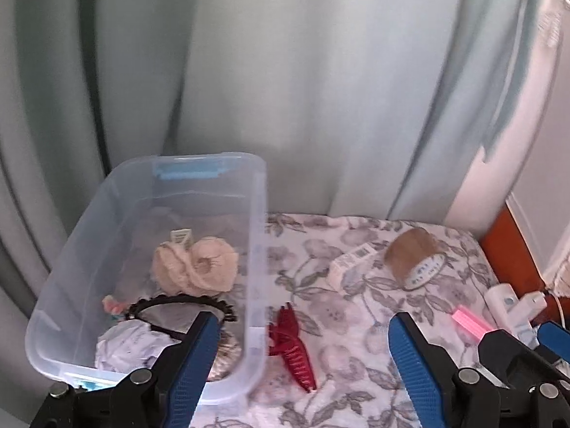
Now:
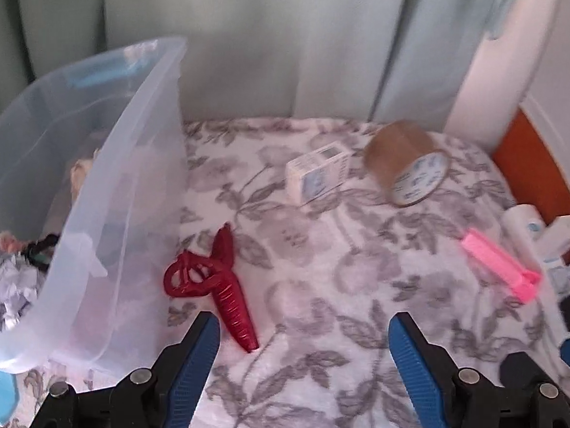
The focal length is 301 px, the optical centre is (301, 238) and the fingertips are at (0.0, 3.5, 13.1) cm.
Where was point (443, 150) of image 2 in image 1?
[442, 246]
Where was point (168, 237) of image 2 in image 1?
[239, 309]
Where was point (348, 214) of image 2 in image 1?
[372, 297]
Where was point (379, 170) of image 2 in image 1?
[395, 265]
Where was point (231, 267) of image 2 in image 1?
[297, 335]
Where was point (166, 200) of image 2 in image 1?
[236, 279]
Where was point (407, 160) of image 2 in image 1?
[417, 260]
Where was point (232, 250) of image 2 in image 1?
[296, 323]
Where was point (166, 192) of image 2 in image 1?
[236, 273]
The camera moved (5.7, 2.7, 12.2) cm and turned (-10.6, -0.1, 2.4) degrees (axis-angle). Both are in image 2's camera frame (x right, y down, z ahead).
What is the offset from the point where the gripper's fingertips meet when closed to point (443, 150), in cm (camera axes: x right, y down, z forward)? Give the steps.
Match in image 1: (442, 246)
Lens distortion: too large to triangulate
Depth by eye ≈ 27.3 cm
Right of the camera ≈ 14.4 cm
Down from the camera ≈ -9.0 cm
From the fingertips = (right, down, depth) − fingertips = (14.4, -9.0, 27.3) − (0.0, 3.5, 13.1) = (14.4, -12.5, 14.2) cm
Is that point where the fingertips would close? no
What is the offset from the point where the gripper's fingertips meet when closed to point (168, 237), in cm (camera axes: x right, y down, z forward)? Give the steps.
Match in image 1: (239, 309)
Lens distortion: too large to triangulate
Depth by eye ≈ 25.2 cm
Right of the camera ≈ -12.1 cm
Down from the camera ≈ -0.1 cm
From the fingertips = (right, down, depth) − fingertips = (-12.1, -0.1, 25.2) − (0.0, 3.5, 13.1) = (-12.1, -3.6, 12.1) cm
Is that point where the fingertips would close? no
